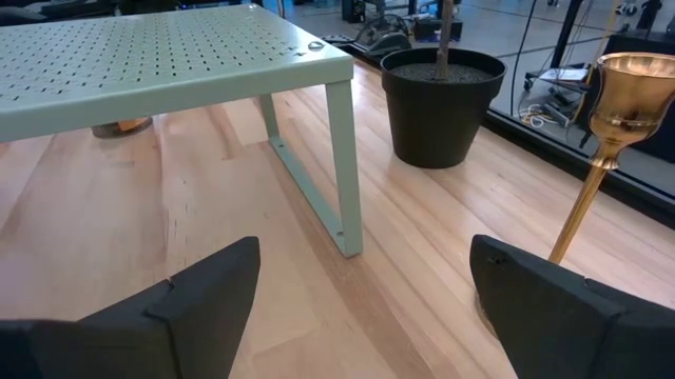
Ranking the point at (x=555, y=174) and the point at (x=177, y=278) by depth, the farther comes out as the point at (x=555, y=174).
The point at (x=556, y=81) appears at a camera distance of 273.2 centimetres.
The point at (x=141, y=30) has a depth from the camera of 25.6 centimetres.
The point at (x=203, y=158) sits 40.1 centimetres from the camera.
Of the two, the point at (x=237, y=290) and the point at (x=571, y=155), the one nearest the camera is the point at (x=237, y=290).
